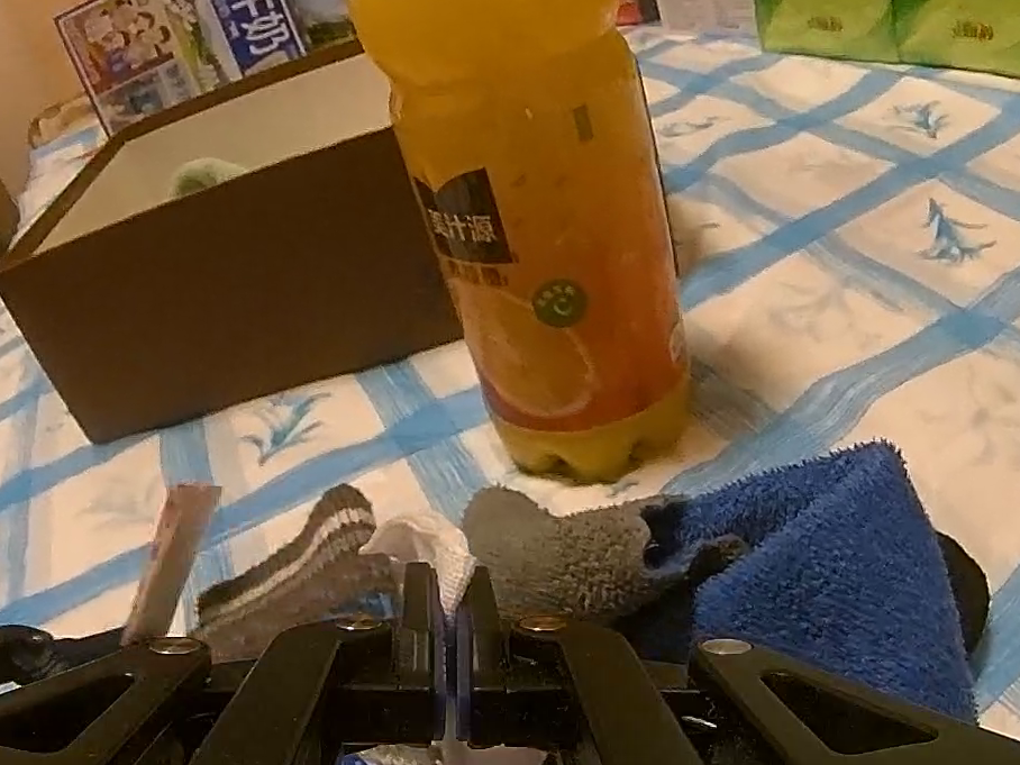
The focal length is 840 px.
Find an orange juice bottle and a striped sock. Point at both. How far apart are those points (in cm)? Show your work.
Orange juice bottle: at (535, 147), depth ≈ 24.9 cm
Striped sock: at (310, 561), depth ≈ 27.9 cm
Difference across the image ≈ 15.1 cm
Depth difference = 27.9 - 24.9 = 3.0 cm
Straight-line distance = sqrt(difference across the image^2 + depth difference^2) = sqrt(15.1^2 + 3.0^2) = 15.4 cm
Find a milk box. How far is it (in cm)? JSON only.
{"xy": [176, 23], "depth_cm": 93.8}
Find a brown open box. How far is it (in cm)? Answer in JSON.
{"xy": [220, 281], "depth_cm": 40.0}
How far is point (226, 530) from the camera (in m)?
0.361
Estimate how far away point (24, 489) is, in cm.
44.3
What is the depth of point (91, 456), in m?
0.449
